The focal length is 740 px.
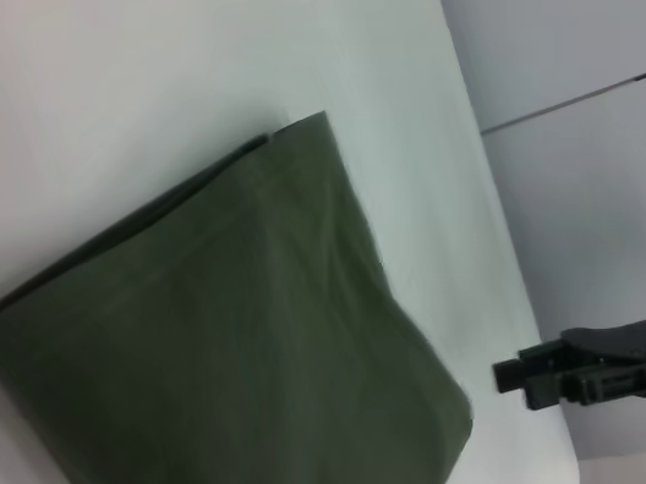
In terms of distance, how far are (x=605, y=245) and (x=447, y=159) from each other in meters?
0.226

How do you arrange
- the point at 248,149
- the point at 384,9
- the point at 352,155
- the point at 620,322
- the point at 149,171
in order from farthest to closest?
the point at 620,322 → the point at 384,9 → the point at 352,155 → the point at 248,149 → the point at 149,171

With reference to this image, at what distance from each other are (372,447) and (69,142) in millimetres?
193

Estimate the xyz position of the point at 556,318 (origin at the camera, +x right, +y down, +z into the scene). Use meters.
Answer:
(0.256, 0.084, 0.834)

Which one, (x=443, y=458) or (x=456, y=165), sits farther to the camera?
(x=456, y=165)

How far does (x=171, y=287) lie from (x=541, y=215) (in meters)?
0.637

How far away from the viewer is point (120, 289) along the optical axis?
25.0cm

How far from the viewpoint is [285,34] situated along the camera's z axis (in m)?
0.477

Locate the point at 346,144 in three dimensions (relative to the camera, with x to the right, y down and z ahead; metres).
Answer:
(0.016, -0.067, 0.513)

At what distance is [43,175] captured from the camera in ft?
0.891

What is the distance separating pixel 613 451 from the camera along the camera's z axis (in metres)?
0.806

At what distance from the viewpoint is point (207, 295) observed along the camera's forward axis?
0.934 ft

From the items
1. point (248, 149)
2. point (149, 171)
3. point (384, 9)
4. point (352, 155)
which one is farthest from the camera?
point (384, 9)

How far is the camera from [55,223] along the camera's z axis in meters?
0.271

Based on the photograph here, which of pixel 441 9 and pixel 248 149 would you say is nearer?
pixel 248 149

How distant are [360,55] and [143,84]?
0.278m

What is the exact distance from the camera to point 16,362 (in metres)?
0.226

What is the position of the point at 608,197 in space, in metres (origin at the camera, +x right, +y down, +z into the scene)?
(0.299, -0.047, 0.800)

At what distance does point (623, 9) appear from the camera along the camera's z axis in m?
0.771

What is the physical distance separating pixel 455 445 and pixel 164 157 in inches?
8.91

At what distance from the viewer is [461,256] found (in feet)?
2.182

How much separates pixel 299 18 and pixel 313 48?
21 mm

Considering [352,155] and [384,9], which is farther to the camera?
[384,9]
